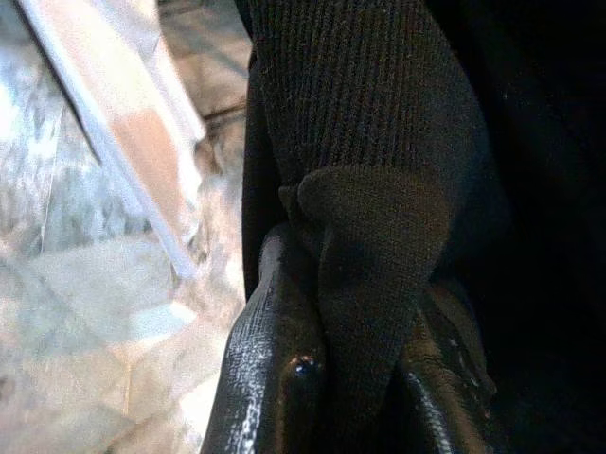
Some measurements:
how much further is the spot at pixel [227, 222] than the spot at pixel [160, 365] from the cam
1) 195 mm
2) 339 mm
1)

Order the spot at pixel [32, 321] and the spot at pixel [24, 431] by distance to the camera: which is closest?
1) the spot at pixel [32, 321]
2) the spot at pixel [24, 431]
2)

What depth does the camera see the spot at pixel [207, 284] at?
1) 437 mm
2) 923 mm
2)

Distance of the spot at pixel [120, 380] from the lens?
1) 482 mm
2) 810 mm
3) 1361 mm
2)

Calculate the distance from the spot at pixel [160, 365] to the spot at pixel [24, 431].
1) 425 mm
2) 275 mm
2)

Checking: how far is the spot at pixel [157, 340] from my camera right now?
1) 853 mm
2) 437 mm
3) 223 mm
1)

